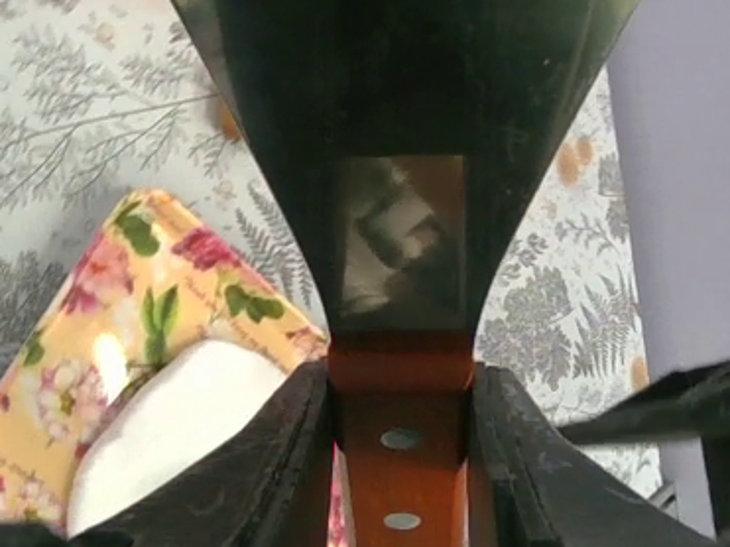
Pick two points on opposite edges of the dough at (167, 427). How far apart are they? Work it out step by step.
Actual size ~ 12.4 cm
Opposite edges: (67, 514), (255, 353)
Size in pixels = sqrt((255 - 67)**2 + (514 - 353)**2) = 248 px
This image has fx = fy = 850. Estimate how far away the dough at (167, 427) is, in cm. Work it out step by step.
Distance = focal length * actual size / size in pixels = 850 * 12.4 / 248 = 42.5 cm
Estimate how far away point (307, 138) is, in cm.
8.7
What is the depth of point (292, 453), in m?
0.10
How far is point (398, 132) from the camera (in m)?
0.09
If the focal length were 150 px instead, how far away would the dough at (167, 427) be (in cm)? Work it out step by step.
Distance = focal length * actual size / size in pixels = 150 * 12.4 / 248 = 7.5 cm
